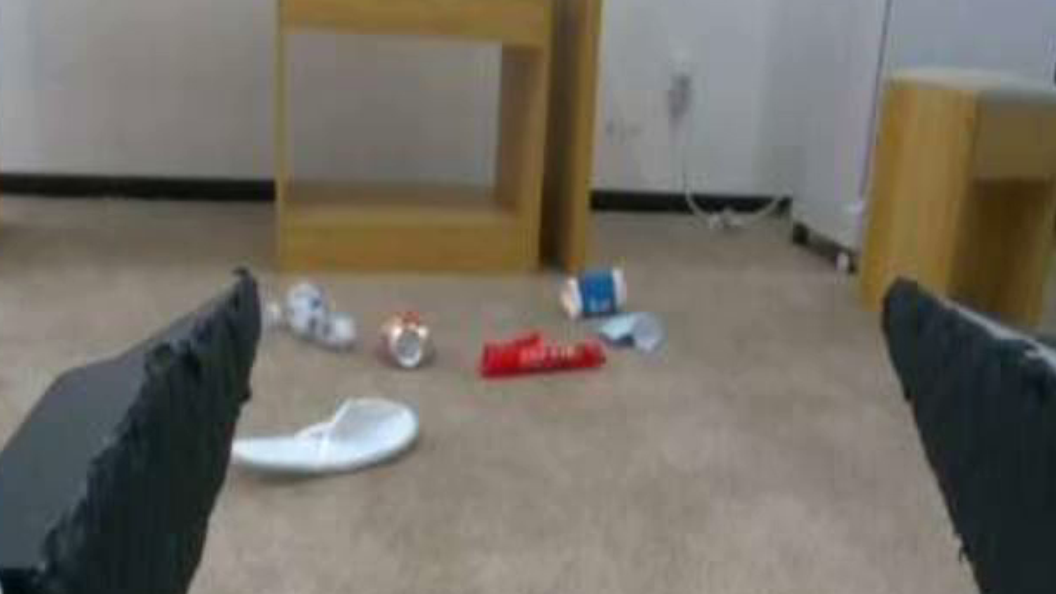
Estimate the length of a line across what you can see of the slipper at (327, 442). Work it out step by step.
Real size ≈ 22.9 cm
Opposite edges: (253, 468), (414, 414)
Apparent size = √((414 − 253)² + (468 − 414)²) = 170 px
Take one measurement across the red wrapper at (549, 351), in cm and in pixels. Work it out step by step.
Real size ≈ 21.1 cm
Opposite edges: (482, 359), (601, 346)
Apparent size = √((601 − 482)² + (359 − 346)²) = 120 px
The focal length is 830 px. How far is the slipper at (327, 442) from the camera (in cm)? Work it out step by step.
Depth = focal length × real size / apparent size = 830 × 22.9 / 170 = 111.8 cm
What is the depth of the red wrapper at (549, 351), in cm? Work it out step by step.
Depth = focal length × real size / apparent size = 830 × 21.1 / 120 = 145.9 cm
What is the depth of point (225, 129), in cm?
223.2
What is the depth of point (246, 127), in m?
2.24
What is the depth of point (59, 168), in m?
2.16
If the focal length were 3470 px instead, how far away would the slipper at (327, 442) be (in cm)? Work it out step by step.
Depth = focal length × real size / apparent size = 3470 × 22.9 / 170 = 467.4 cm
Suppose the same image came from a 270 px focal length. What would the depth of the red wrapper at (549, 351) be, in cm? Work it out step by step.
Depth = focal length × real size / apparent size = 270 × 21.1 / 120 = 47.5 cm
